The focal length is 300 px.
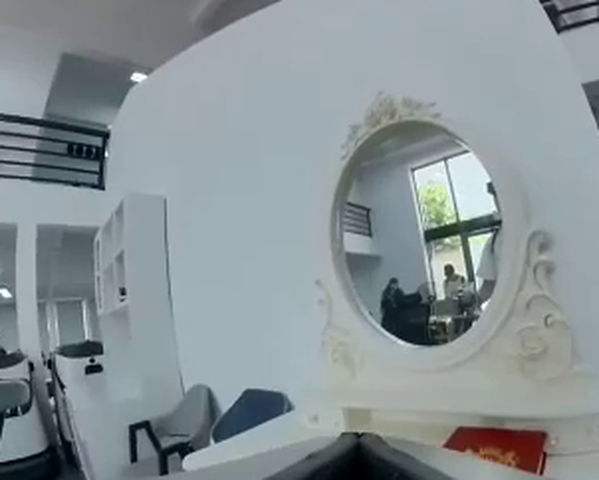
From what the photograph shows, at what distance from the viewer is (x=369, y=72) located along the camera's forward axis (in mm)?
843

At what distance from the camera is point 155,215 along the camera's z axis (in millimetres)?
1810

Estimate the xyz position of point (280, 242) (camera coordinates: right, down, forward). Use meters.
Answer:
(-0.065, 0.009, 1.037)

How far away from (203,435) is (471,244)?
4.450 feet

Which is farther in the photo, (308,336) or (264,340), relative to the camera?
(264,340)

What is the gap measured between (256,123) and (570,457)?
1384mm

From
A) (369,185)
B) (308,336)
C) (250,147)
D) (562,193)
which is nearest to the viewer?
(562,193)

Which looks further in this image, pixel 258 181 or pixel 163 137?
pixel 163 137

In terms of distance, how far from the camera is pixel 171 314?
5.596 feet

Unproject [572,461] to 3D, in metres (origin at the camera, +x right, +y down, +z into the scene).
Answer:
(0.427, 0.348, 0.273)

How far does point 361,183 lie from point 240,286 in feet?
2.13

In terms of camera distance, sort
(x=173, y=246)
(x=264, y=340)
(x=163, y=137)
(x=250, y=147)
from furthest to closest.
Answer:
(x=163, y=137) → (x=173, y=246) → (x=250, y=147) → (x=264, y=340)

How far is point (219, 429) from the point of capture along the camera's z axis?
111.3 centimetres

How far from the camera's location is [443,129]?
2.163 ft

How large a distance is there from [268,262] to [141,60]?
4.89 metres

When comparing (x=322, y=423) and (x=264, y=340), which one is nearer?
(x=322, y=423)

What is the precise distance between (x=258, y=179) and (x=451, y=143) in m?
0.72

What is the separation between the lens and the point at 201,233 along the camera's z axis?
1481mm

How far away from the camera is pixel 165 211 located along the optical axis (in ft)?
6.08

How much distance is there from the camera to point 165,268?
176.5 centimetres

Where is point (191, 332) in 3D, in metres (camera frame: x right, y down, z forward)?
(-0.579, 0.467, 1.522)

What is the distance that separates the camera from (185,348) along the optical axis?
5.169 ft

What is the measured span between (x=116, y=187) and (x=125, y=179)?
15.42 inches
